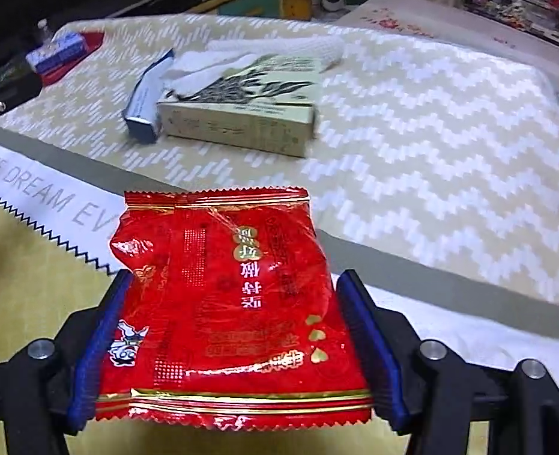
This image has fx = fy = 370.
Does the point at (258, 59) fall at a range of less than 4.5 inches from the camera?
No
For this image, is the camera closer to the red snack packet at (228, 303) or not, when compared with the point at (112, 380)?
No
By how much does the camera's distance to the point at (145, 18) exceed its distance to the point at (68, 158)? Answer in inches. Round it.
5 inches
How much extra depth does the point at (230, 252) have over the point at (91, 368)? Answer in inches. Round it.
2 inches
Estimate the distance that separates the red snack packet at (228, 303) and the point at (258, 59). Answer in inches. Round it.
9 inches
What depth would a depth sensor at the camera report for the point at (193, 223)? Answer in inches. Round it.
5 inches
